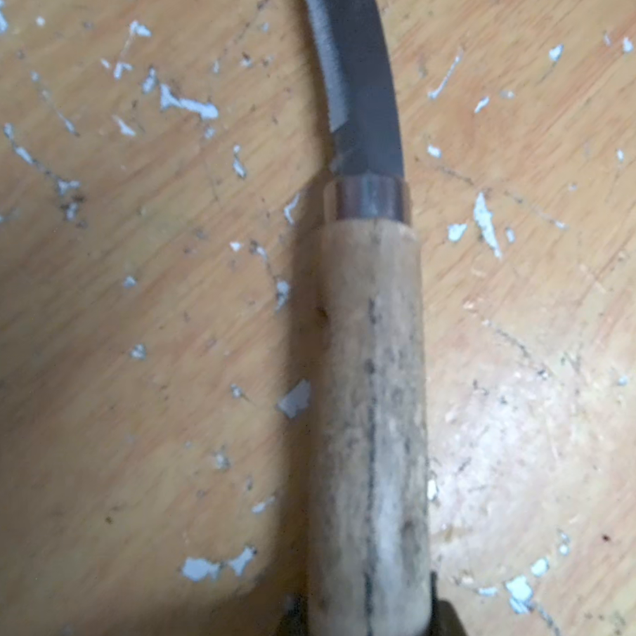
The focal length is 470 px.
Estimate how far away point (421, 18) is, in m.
0.106
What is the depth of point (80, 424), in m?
0.092
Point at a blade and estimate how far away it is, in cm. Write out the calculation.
Pixel: (355, 47)
Edges: (319, 58), (385, 44)
Apparent size = √((385 - 319)² + (58 - 44)²) = 67 px
True size ≈ 1.4 cm
Depth = focal length · true size / apparent size = 470 · 1.4 / 67 = 9.8 cm
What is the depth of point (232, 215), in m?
0.098
